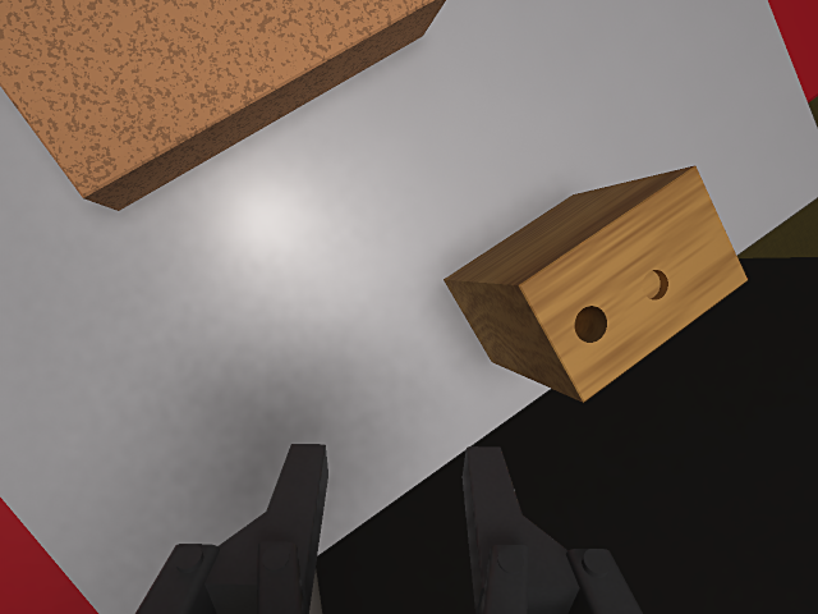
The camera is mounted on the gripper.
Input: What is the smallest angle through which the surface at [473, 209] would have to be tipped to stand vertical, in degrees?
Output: Approx. 90 degrees.
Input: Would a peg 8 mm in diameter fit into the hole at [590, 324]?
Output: Yep.
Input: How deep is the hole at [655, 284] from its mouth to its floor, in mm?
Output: Approx. 4 mm.
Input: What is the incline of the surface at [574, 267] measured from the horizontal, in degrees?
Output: Approx. 0 degrees.
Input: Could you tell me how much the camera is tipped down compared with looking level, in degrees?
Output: Approx. 75 degrees.
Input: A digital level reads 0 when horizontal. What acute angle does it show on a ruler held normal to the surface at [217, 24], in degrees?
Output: Approx. 90 degrees.
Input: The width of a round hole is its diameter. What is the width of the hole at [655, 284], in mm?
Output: Approx. 10 mm.
